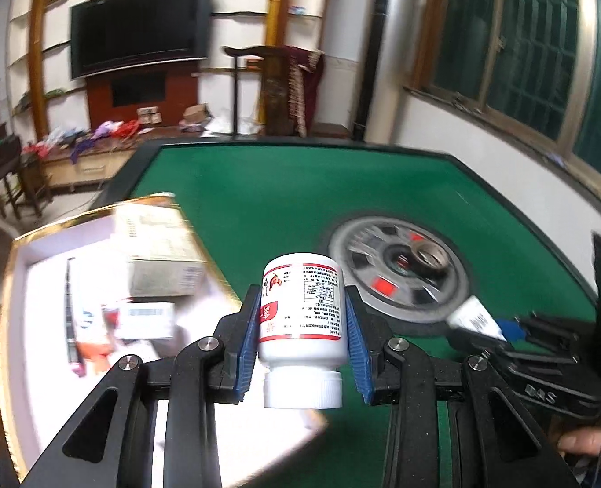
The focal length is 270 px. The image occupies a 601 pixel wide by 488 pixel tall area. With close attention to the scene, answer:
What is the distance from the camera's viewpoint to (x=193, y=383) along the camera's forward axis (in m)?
0.06

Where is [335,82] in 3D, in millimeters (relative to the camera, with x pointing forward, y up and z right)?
(1934, 1324, 286)

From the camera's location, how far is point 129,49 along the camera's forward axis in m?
1.35

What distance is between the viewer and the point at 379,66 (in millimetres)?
1579

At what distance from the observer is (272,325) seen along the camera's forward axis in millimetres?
98

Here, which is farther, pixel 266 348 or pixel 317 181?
pixel 317 181

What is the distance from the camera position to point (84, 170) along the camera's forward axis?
1.59 meters

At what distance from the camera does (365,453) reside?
160mm

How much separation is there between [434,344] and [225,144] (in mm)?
580

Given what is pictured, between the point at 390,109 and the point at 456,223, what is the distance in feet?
5.89

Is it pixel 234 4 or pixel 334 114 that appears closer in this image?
pixel 234 4

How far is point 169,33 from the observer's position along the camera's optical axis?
1376 millimetres

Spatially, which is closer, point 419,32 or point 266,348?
point 266,348

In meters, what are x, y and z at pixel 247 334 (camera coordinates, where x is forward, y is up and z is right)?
(0.090, -0.032, -0.018)

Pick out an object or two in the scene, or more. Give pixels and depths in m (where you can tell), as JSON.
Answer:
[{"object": "green table", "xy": [287, 189], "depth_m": 0.456}, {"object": "red-label bottle", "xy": [302, 307], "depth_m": 0.098}, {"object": "white tray", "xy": [36, 259]}]

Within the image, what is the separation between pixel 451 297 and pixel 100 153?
224.4cm

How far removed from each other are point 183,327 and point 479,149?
66.40 inches

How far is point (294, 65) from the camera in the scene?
3.361 feet
